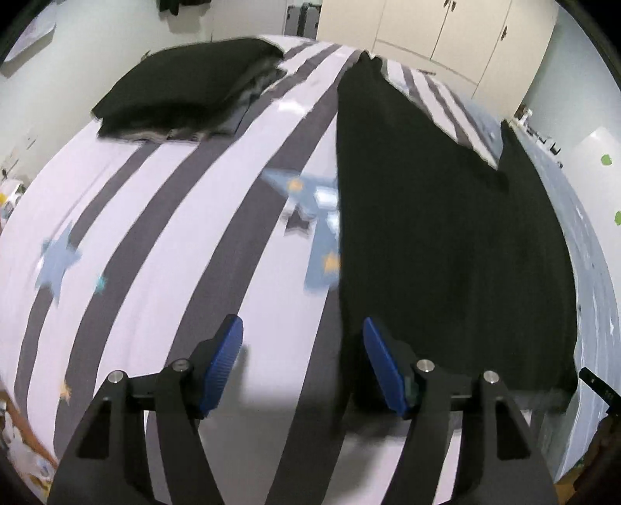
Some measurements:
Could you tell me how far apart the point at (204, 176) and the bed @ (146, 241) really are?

9.8 cm

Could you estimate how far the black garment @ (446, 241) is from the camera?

21.9 cm

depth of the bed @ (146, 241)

19.6 cm

